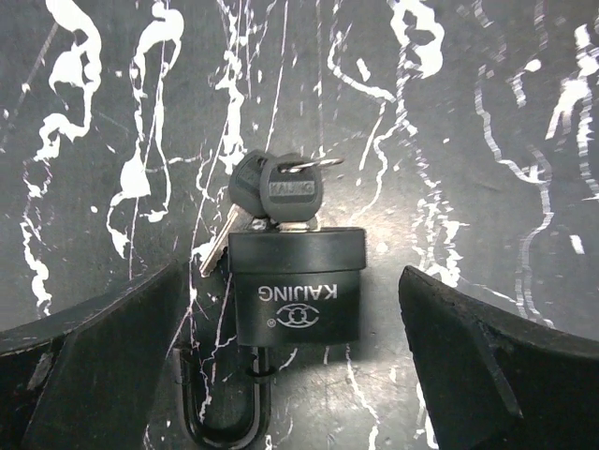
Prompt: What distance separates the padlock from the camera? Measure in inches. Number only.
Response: 5.7

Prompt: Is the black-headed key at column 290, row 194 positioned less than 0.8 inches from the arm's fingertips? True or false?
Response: false

